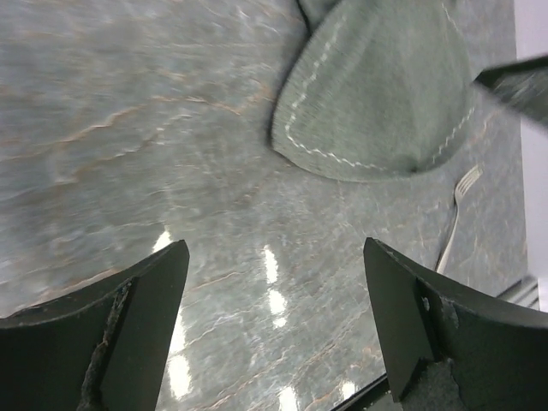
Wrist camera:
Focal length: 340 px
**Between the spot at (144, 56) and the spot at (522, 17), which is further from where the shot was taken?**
spot at (522, 17)

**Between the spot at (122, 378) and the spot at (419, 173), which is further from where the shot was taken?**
spot at (419, 173)

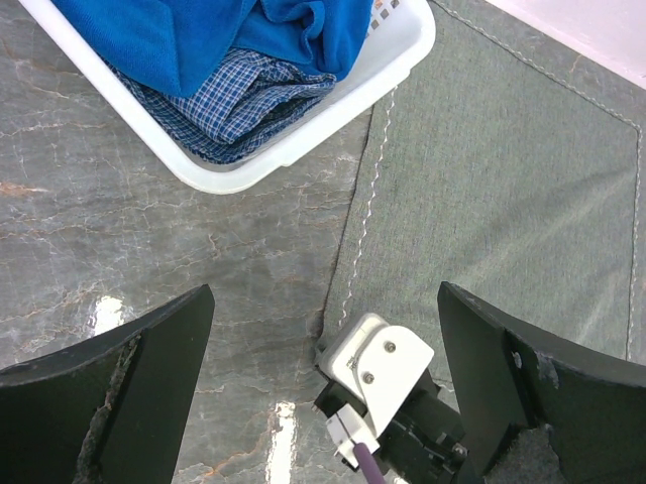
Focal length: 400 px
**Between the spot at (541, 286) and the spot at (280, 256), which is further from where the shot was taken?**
spot at (541, 286)

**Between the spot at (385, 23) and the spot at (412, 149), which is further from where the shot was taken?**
spot at (412, 149)

